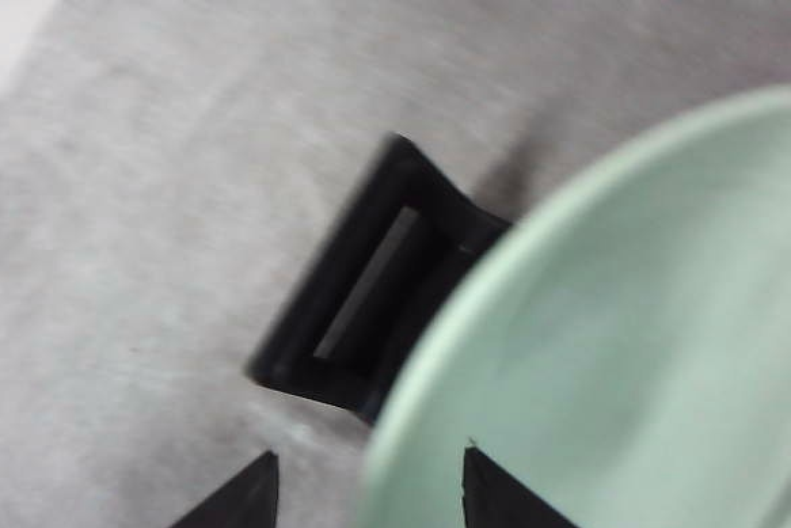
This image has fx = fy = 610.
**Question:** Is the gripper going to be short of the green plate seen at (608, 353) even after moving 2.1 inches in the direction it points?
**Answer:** Nope

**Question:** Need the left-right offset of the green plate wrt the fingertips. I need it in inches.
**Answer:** Right 2.4 inches

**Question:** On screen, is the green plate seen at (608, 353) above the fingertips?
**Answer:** Yep

